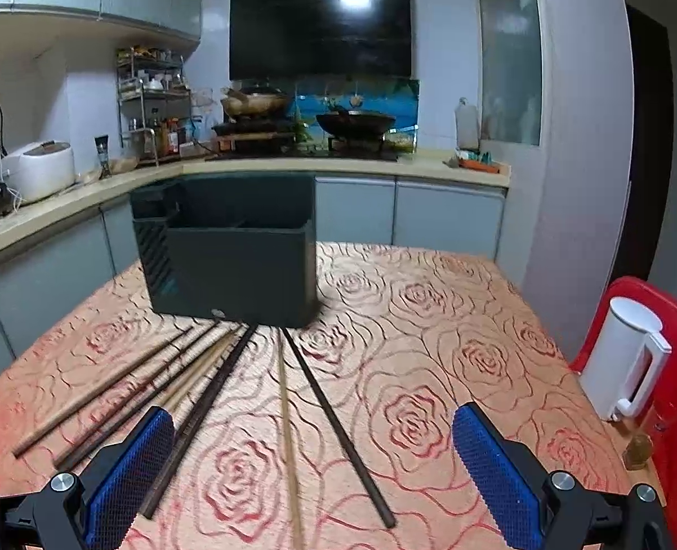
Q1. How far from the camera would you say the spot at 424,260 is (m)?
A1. 0.587

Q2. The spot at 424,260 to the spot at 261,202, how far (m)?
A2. 0.321

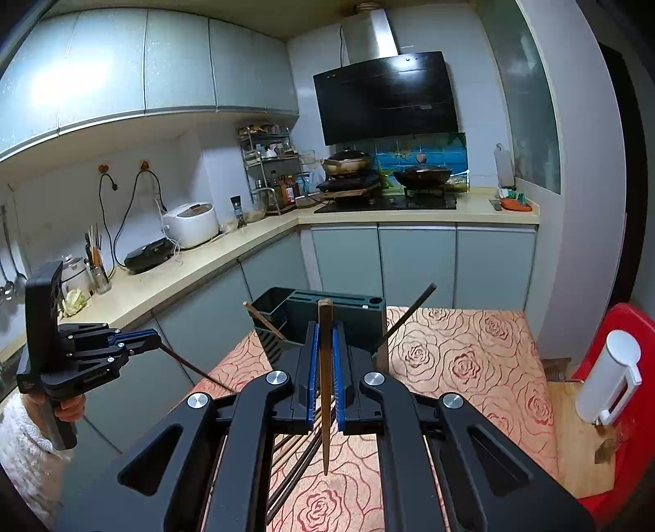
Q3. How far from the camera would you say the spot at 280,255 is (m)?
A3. 1.246

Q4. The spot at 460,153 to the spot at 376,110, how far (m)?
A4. 0.575

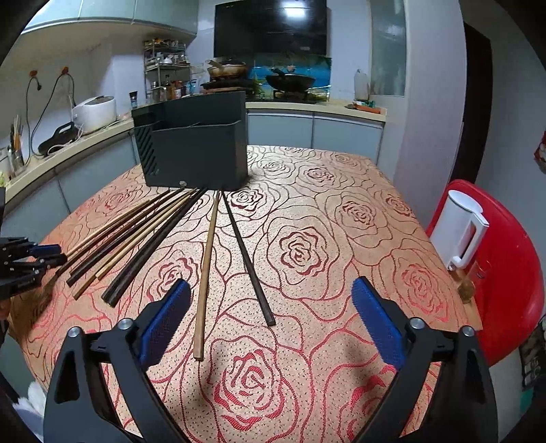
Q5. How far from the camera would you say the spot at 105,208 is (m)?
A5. 0.309

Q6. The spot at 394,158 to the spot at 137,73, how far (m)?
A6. 1.694

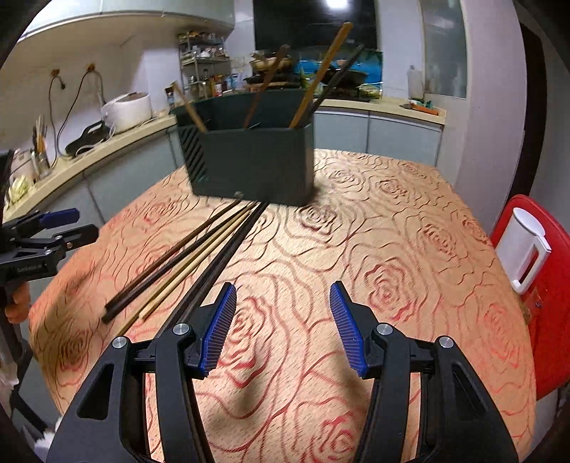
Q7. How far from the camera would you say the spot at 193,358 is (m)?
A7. 0.064

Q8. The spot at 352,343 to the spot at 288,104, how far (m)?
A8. 0.290

